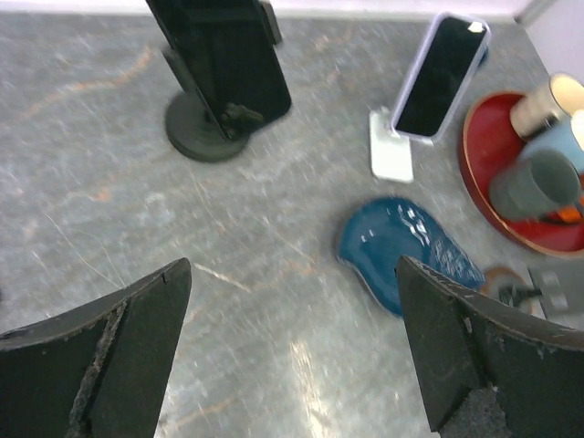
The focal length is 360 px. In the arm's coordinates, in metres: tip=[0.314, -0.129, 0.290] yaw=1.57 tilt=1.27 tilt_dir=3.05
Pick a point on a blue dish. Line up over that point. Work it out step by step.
Blue dish: at (390, 228)
Where the gripper would land: (229, 326)
Error right in the image ≈ 0.205 m
Error up in the image ≈ 0.129 m
Image right, in the arm's axes = (cos(yaw), sin(yaw)) = (cos(1.57), sin(1.57)) = (0.001, 1.000)
Image up, in the arm's axes = (-sin(yaw), cos(yaw)) = (-1.000, 0.001)
Move = error right × image right + error up × image up = 0.205 × (0.001, 1.000) + 0.129 × (-1.000, 0.001) = (-0.129, 0.205) m
New position = tip + move = (0.314, -0.129) + (-0.129, 0.205) = (0.185, 0.076) m
Length of the move = √((-0.129)² + 0.205²) = 0.242 m
Lined up before moving (within 0.02 m)? 0.242 ≥ 0.02, so no
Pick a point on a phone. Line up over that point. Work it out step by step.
Phone: at (222, 40)
Where the gripper would land: (229, 326)
Error right in the image ≈ -0.037 m
Error up in the image ≈ 0.197 m
Image right, in the arm's axes = (cos(yaw), sin(yaw)) = (cos(1.57), sin(1.57)) = (0.001, 1.000)
Image up, in the arm's axes = (-sin(yaw), cos(yaw)) = (-1.000, 0.001)
Move = error right × image right + error up × image up = -0.037 × (0.001, 1.000) + 0.197 × (-1.000, 0.001) = (-0.197, -0.037) m
New position = tip + move = (0.314, -0.129) + (-0.197, -0.037) = (0.117, -0.166) m
Length of the move = √((-0.197)² + (-0.037)²) = 0.200 m
Lined up before moving (within 0.02 m)? 0.200 ≥ 0.02, so no
